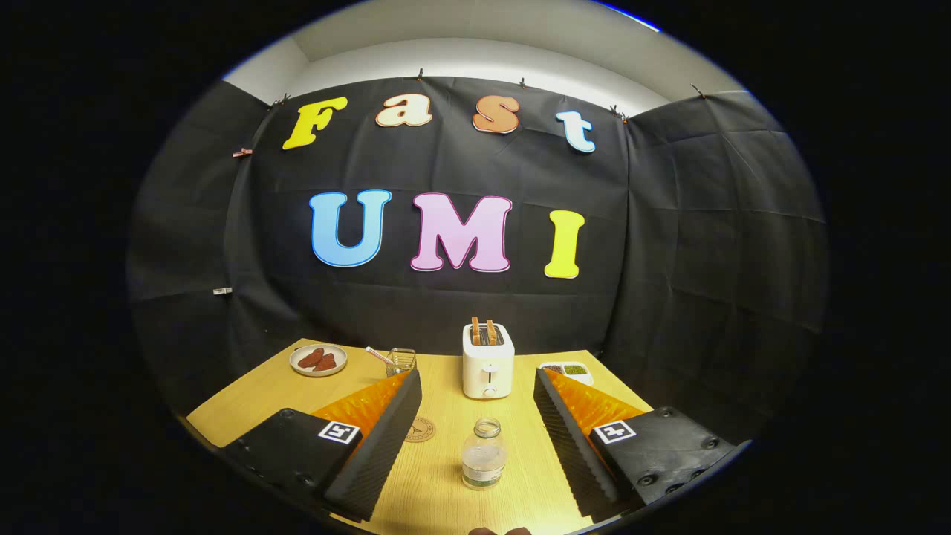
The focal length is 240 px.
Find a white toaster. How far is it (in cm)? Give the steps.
Position in the image: (487, 359)
Opposite edges: (463, 361), (513, 361)
Apparent size = 513 - 463 = 50 px
Real size: about 11.5 cm
Depth = focal length * real size / apparent size = 240 * 11.5 / 50 = 55.2 cm
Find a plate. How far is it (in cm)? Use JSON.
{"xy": [302, 351], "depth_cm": 62.8}
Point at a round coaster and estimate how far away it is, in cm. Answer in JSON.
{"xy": [424, 428], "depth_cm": 40.5}
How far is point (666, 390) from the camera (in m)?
0.717
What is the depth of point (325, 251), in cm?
78.3
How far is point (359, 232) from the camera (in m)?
0.790
